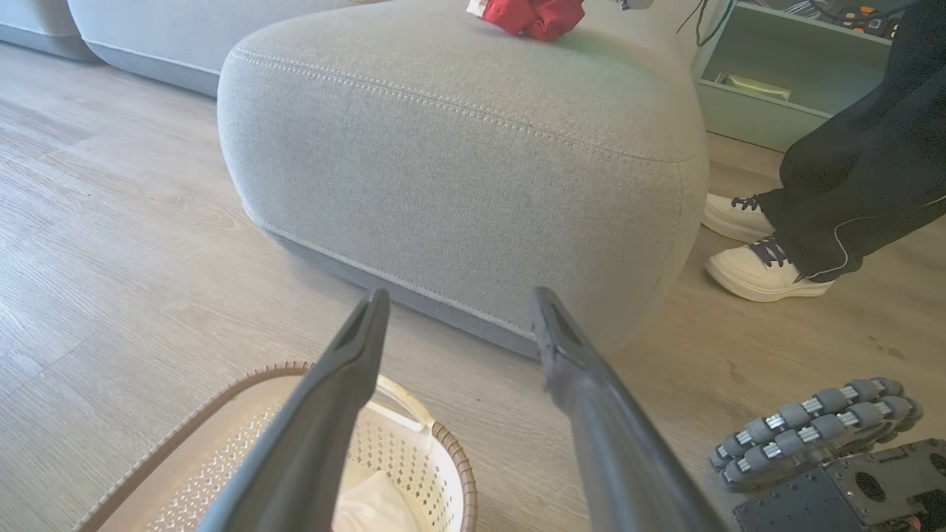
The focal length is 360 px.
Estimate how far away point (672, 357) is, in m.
0.567
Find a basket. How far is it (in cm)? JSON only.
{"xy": [159, 499], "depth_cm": 25.8}
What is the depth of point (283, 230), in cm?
49.2
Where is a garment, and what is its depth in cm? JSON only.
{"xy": [862, 193], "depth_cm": 56.1}
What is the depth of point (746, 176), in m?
1.134
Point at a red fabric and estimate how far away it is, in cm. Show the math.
Pixel: (527, 23)
Opposite edges: (487, 20), (579, 20)
Span in pixels = 579 - 487 = 92 px
True span ~ 10.0 cm
Distance = focal length * true span / span in pixels = 360 * 10.0 / 92 = 39.1 cm
